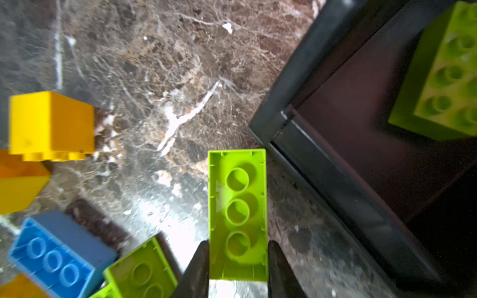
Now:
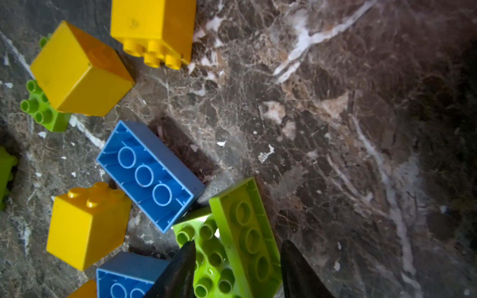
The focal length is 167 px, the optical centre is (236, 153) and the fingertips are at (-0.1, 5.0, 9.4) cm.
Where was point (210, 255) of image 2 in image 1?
out of view
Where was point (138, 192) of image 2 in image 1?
[48, 278]
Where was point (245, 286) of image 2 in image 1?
out of view
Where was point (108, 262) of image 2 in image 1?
out of view
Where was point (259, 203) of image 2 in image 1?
[161, 259]
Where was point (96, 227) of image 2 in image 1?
out of view
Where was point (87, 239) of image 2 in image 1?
out of view
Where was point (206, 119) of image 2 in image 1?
[113, 194]
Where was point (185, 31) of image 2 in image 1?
[84, 131]
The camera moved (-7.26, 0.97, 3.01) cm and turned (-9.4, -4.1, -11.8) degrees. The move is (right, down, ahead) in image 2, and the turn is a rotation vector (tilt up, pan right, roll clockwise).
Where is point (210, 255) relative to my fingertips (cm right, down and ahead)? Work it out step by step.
In image 1: out of view, so can't triangulate
Depth by eye ≈ 9.9 cm
Right of the camera ≈ -1.6 cm
Down from the camera ≈ 5.6 cm
From the fingertips = (right, down, depth) − fingertips = (-1.6, 5.6, 9.9) − (-0.1, 5.0, 9.4) = (-1.5, 0.6, 0.5) cm
Would the fingertips close on that exact spot? yes
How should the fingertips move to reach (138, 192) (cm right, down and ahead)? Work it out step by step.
In image 1: (48, 278)
Lens distortion: small
Without the rotation = (48, 278) rotated by (9.4, 4.1, 11.8) degrees = (71, 200)
Disparity in x = 71 − 138 = -67 px
Pixels from centre = 71 − 236 = -165 px
Depth = (focal length × move right − pixels from centre × move ahead) / disparity = (167 × (-7.26) − (-165) × 3.01) / (-67) = (-1212.42 − (-496.65)) / (-67) = -715.77 / (-67) = 10.7 cm
Right of the camera ≈ -6.4 cm
Down from the camera ≈ 2.3 cm
From the fingertips = (right, down, depth) − fingertips = (-6.4, 2.3, 10.7) − (-0.1, 5.0, 9.4) = (-6.3, -2.7, 1.3) cm
Would the fingertips close on that exact spot? no
